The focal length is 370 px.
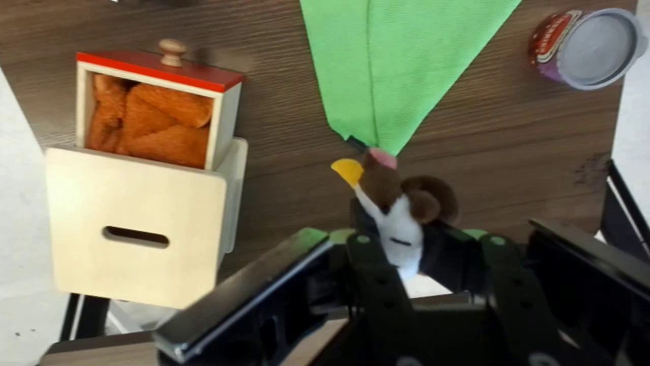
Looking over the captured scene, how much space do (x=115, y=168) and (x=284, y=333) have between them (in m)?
0.26

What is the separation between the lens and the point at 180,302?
1.178 ft

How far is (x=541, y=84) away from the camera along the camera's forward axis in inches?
15.20

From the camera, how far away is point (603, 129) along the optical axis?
0.41 m

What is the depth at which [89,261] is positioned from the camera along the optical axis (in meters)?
0.34

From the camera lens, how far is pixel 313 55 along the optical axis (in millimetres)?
374

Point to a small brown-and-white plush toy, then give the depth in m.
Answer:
[401, 219], 0.151 m

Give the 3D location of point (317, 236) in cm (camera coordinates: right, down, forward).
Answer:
(-0.3, 1.8, 12.6)

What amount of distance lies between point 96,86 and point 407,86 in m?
0.28

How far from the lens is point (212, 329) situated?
8.5cm

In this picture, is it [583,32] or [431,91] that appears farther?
[431,91]

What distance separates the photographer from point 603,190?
1.435ft

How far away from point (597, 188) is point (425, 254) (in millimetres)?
398

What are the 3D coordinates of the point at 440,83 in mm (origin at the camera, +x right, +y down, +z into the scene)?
(118, -104, 383)

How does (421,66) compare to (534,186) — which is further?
(534,186)

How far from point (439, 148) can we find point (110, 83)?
0.32 metres

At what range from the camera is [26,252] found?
1.22 meters

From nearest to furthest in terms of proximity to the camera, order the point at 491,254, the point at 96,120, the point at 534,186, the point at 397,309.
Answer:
the point at 397,309
the point at 491,254
the point at 96,120
the point at 534,186
